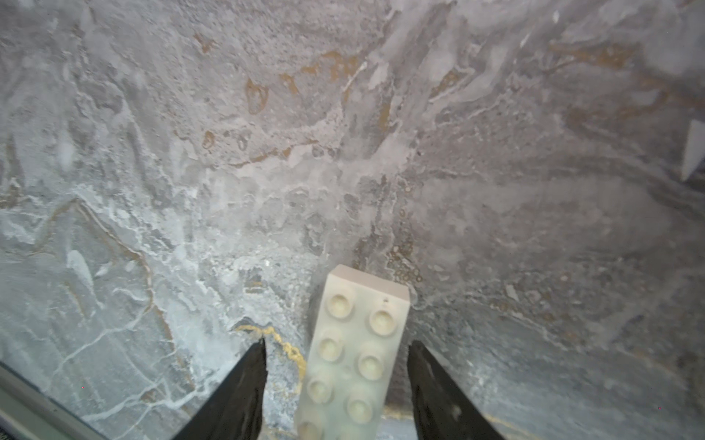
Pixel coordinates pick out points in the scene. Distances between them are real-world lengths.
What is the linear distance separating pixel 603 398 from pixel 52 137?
1.042 ft

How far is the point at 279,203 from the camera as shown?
12.3 centimetres

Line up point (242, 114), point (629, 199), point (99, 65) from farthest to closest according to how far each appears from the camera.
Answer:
1. point (99, 65)
2. point (242, 114)
3. point (629, 199)

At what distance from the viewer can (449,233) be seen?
0.340ft

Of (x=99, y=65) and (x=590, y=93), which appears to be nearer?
(x=590, y=93)

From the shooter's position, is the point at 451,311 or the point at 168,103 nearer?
the point at 451,311

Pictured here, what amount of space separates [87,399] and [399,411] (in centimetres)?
19.5

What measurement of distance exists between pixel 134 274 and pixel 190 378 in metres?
0.07

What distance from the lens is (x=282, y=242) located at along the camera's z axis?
123 mm

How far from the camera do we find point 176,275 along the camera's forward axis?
5.48 inches

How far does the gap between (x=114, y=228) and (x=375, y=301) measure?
16.3 cm

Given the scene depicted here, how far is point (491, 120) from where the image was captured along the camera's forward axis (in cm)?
9.9

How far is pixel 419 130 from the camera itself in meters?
0.11

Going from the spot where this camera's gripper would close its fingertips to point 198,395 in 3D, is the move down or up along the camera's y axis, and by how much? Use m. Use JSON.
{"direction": "down", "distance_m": 0.041}

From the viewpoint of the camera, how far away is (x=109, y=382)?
15.3 centimetres

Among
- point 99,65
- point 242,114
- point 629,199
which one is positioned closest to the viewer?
point 629,199

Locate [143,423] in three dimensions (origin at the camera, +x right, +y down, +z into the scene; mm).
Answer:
(-116, 115, 146)

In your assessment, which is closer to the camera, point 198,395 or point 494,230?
point 494,230

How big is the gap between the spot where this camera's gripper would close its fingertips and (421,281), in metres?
0.04

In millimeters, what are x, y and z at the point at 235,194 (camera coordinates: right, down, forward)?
(-54, -11, 129)

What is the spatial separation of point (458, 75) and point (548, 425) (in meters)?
0.13

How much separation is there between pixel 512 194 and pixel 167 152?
0.17 metres

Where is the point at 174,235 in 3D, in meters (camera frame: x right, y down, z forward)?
(-0.092, 0.010, 0.139)

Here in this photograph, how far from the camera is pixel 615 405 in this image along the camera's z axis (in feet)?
0.30

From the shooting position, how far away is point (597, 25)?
0.09 metres

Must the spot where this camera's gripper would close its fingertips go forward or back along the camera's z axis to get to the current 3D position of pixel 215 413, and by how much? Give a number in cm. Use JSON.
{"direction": "back", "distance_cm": 3.2}

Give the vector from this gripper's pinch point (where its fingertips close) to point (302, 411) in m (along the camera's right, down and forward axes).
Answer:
(-0.015, 0.021, 0.002)
